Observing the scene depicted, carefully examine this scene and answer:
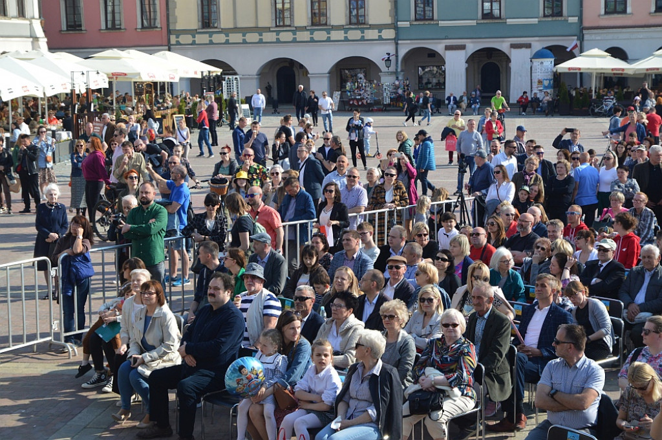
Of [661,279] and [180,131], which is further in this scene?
[180,131]

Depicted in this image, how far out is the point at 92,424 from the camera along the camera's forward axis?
15423 mm

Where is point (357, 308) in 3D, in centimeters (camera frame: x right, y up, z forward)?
(26, -85, 1622)

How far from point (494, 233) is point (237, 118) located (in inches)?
2051

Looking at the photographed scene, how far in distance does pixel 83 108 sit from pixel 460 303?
4567 centimetres

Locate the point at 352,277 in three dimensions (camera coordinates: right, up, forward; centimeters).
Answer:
(20, -56, 1628)

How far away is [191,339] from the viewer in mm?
15366

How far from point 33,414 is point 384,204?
29.2ft

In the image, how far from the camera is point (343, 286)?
16.1 metres

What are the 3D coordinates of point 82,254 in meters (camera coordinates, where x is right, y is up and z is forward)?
(-2.83, -0.39, 19.28)

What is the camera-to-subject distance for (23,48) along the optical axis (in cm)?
7729

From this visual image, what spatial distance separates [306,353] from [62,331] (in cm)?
551

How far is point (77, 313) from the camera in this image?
1945 cm

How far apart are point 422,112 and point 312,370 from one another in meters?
61.2

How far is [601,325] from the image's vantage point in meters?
15.5

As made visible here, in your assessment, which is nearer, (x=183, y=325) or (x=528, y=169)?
(x=183, y=325)

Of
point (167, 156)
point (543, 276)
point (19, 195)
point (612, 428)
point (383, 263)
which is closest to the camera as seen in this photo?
point (612, 428)

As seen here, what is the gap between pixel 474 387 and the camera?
45.7ft

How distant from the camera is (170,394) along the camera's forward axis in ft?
55.6

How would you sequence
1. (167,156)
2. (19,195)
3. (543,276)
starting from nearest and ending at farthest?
(543,276) < (167,156) < (19,195)

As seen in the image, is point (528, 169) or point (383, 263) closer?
point (383, 263)

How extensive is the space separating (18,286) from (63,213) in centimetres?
209

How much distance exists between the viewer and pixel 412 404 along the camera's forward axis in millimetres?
13365
